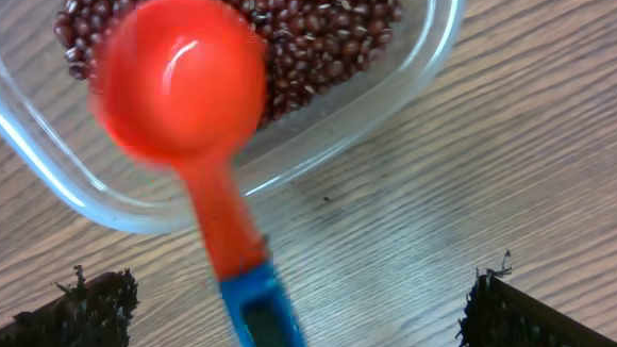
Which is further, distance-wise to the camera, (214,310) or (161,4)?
(214,310)

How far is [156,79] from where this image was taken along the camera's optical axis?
0.12m

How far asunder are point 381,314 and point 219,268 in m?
0.15

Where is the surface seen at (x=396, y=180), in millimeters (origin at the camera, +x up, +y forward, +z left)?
(-4, 201, -51)

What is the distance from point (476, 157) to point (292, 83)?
116 mm

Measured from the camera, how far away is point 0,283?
22.0cm

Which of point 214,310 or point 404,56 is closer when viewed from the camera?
point 404,56

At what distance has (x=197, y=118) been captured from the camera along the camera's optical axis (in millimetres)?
124

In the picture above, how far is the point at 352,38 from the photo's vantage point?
14.2cm

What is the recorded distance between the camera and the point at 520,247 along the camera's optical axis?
8.51 inches

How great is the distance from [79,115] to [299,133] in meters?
0.12

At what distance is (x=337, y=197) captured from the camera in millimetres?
204

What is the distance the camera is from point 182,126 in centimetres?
12.4

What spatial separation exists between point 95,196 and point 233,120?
0.06m

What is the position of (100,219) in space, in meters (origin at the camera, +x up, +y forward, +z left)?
(-0.017, 0.124, 0.075)

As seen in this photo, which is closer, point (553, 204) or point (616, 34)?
point (616, 34)

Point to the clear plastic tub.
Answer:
(424, 62)

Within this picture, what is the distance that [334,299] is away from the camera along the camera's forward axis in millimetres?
227
